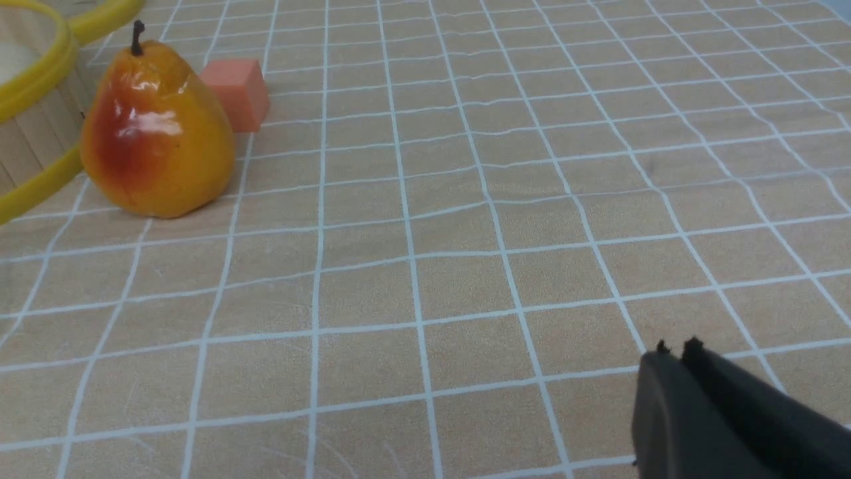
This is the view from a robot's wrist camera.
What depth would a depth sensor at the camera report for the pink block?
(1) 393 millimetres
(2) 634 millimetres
1
